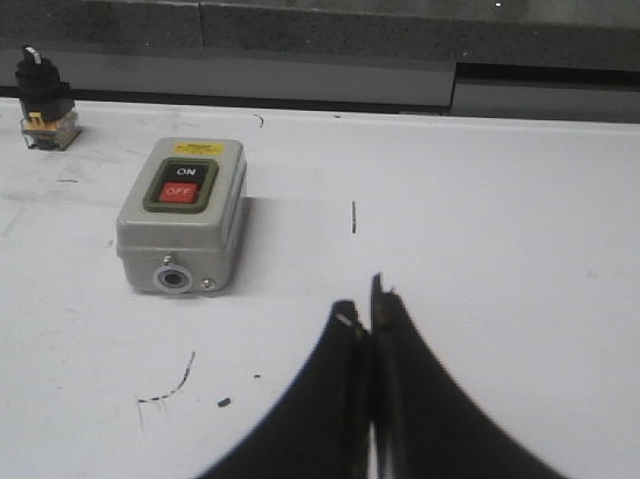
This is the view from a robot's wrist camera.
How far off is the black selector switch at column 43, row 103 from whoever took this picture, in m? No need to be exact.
0.43
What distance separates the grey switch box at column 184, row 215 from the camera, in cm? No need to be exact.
31
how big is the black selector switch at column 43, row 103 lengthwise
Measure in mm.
68
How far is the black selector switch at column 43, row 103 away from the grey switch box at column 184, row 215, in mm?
201
